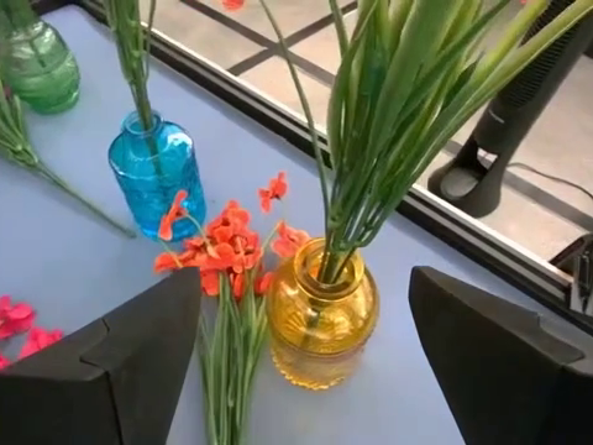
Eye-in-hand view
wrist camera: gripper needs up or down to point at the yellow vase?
down
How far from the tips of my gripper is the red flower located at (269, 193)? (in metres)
0.212
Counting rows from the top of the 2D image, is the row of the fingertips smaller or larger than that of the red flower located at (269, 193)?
larger
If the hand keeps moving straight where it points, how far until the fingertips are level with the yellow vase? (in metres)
0.075
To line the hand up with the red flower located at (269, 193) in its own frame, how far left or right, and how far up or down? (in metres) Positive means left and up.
(0.016, -0.037)
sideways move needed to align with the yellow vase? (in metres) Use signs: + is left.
-0.012
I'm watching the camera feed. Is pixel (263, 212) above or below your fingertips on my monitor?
above
